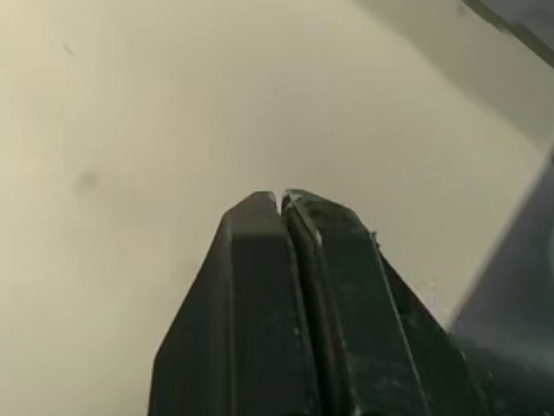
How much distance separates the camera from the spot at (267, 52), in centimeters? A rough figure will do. 13 centimeters
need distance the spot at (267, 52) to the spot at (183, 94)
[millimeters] 20 millimeters
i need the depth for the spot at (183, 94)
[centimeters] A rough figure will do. 13 centimeters
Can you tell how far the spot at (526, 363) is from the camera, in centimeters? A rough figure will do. 24 centimeters
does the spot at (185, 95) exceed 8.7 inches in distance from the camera no
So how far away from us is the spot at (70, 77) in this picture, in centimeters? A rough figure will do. 12 centimeters
